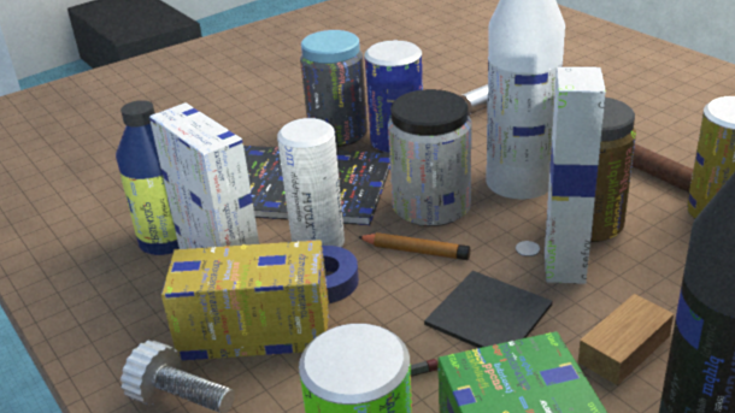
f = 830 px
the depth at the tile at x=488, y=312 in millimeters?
739 mm

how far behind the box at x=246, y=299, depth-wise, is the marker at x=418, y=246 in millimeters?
132 mm

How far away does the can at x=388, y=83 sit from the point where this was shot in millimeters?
936 mm

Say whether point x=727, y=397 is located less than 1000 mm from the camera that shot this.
Yes

